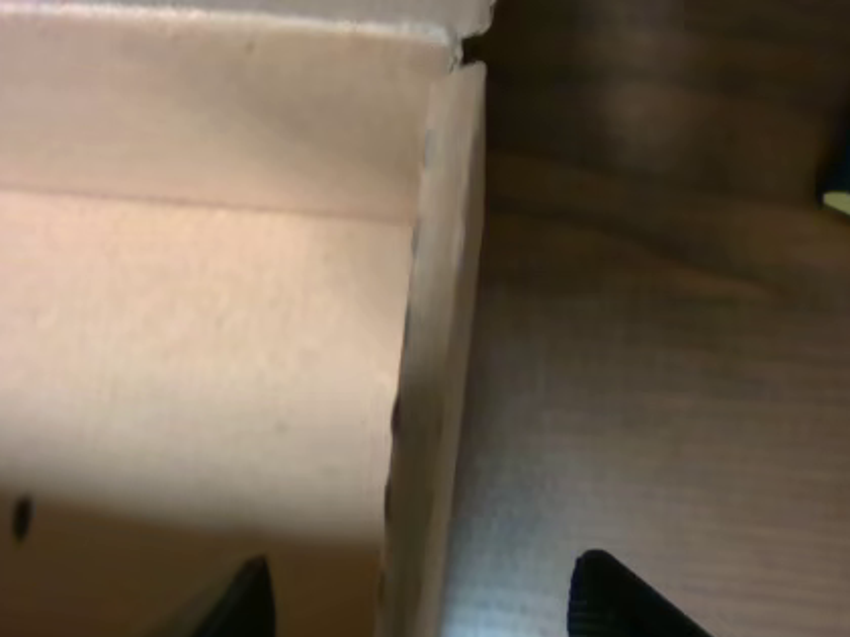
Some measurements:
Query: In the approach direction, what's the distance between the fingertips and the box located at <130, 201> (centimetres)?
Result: Approximately 11.0 centimeters.
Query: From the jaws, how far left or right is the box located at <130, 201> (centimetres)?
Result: Left by 8.0 centimeters.
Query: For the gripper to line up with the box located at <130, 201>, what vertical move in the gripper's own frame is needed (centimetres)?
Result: Up by 3.6 centimeters.
